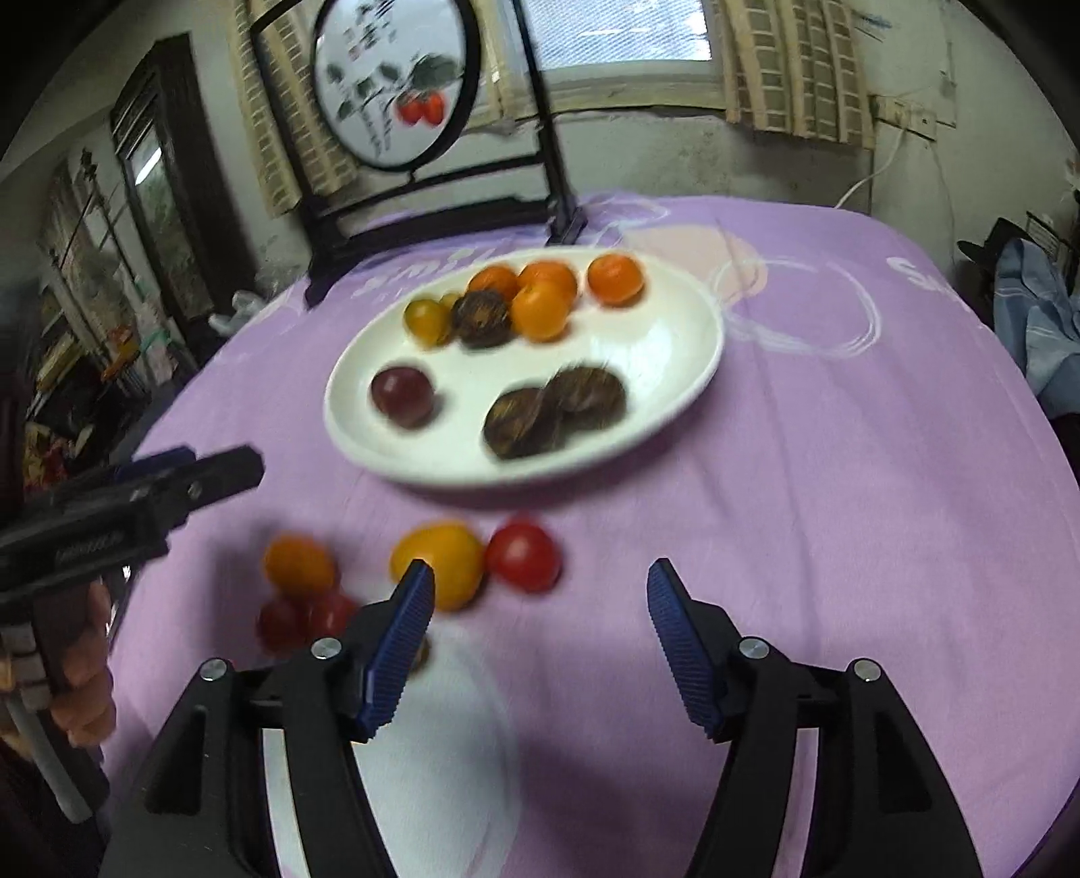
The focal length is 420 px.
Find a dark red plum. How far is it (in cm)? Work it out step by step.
Position in the image: (402, 394)
Opposite edges: (385, 415), (426, 374)
Apparent size = √((426 − 385)² + (415 − 374)²) = 58 px
Physical size ≈ 3.3 cm
Distance from the camera = focal length × physical size / apparent size = 420 × 3.3 / 58 = 23.9 cm
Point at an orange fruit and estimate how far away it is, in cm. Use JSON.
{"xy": [299, 562], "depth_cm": 16.9}
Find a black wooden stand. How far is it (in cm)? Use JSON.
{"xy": [450, 223], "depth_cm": 42.9}
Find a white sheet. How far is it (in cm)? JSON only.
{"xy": [433, 743], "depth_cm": 13.1}
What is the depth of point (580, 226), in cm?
42.5
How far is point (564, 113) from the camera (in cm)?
74.0
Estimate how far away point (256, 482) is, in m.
0.138
